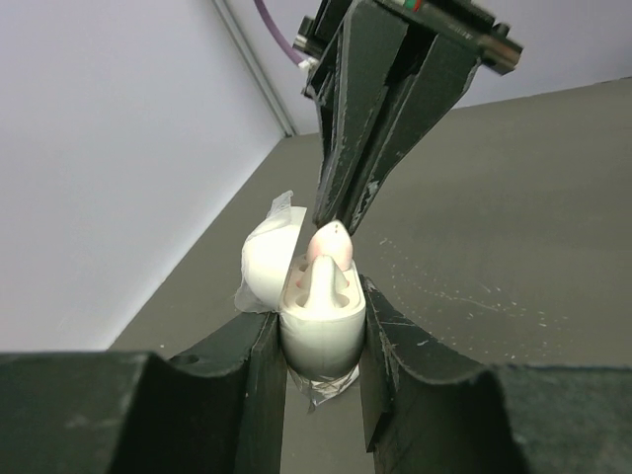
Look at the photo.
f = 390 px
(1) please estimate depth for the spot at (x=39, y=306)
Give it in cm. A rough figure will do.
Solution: The depth is 56cm.
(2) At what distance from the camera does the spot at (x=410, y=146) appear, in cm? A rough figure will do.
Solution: About 14cm.
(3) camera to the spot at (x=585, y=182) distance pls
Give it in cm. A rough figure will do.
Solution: It's 44cm away.
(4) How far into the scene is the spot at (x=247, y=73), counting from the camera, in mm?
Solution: It's about 875mm away.
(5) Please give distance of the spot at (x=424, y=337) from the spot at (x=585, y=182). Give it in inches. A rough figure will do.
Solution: It comes to 18in.
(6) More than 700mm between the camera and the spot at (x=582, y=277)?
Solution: no
